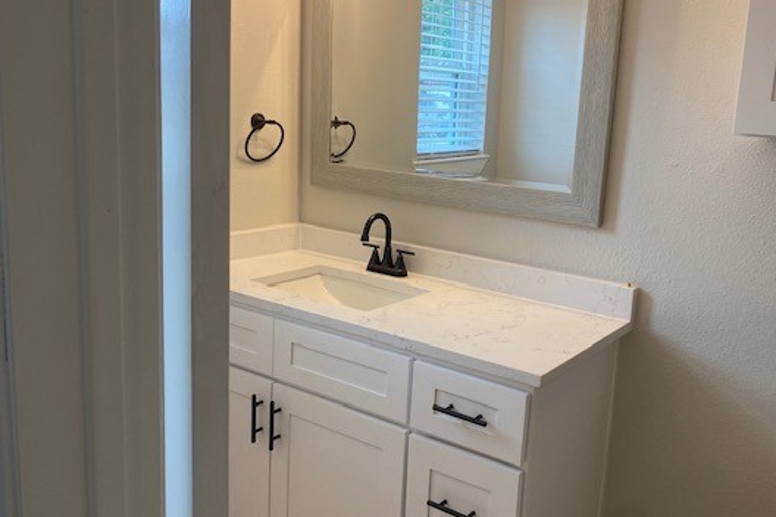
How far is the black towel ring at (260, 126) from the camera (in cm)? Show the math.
Edges: (258, 112), (258, 163)
True size: about 16.8 cm
Size in the image = 163 - 112 = 51 px
Focal length: about 690 px
Depth = focal length * true size / size in the image = 690 * 16.8 / 51 = 227.3 cm
